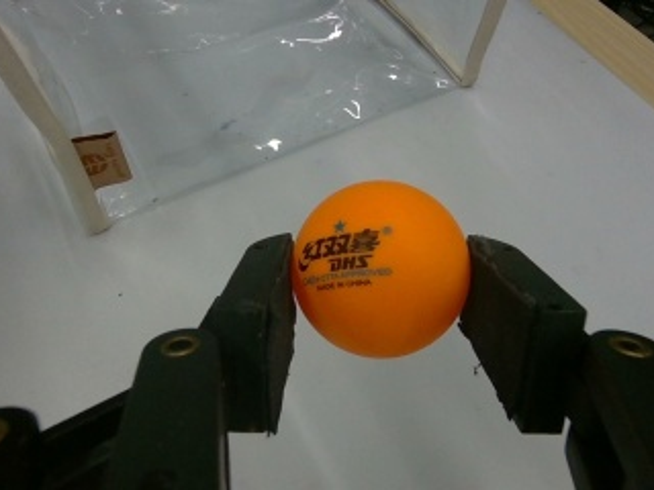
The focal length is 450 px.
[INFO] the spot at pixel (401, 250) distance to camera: 6.9 cm
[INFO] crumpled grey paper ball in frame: no
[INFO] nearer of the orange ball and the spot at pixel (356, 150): the orange ball
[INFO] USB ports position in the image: no USB ports in view
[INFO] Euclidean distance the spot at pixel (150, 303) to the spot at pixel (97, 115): 12.7 cm
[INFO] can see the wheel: no
